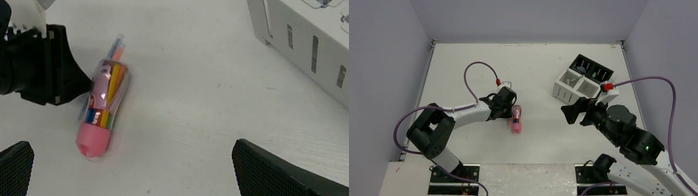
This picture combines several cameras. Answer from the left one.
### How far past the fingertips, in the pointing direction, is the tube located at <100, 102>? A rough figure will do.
8in

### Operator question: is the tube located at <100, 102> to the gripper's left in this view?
yes

